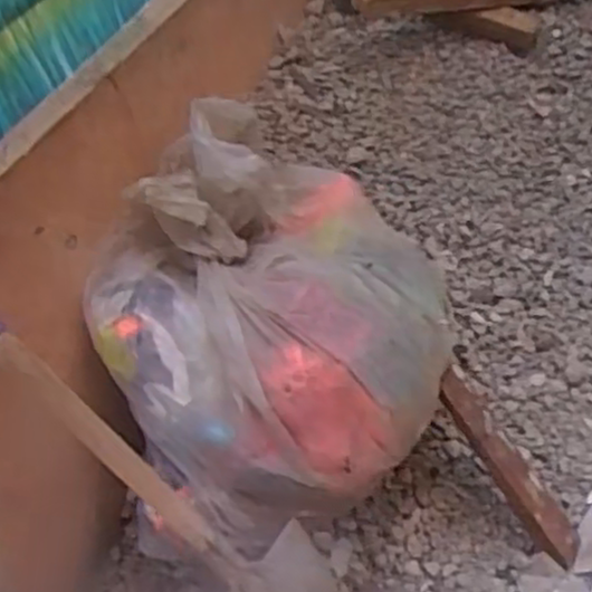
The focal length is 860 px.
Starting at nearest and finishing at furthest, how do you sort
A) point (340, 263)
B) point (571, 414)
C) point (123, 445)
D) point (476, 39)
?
point (123, 445) < point (340, 263) < point (571, 414) < point (476, 39)

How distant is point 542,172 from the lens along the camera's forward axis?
171.9 centimetres

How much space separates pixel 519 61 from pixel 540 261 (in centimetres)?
42.8

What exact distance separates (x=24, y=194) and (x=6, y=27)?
21.3 centimetres

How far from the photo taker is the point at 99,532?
154.0 cm

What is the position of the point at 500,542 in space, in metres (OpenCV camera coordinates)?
(0.352, 0.423, 1.481)

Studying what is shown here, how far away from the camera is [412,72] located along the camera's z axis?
1727 mm

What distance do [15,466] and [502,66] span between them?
47.08 inches

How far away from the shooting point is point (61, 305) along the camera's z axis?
1.23 metres

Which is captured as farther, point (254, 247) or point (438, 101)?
point (438, 101)

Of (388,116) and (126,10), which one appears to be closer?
(126,10)

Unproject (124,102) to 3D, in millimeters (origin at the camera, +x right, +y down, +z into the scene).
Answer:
(-255, -289, 1293)

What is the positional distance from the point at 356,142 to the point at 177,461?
73.7cm

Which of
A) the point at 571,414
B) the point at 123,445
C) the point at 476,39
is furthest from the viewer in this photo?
the point at 476,39

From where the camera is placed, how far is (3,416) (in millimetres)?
1195

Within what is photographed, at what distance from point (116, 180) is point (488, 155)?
772 millimetres

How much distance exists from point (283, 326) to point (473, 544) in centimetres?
57.4

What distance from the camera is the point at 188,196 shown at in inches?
48.78

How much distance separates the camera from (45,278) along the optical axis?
1.20m

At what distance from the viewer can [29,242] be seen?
117.0 centimetres

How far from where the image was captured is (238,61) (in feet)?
5.16

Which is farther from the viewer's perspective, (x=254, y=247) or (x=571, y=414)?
(x=571, y=414)

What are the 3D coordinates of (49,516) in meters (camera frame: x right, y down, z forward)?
(-0.378, 0.339, 1.358)
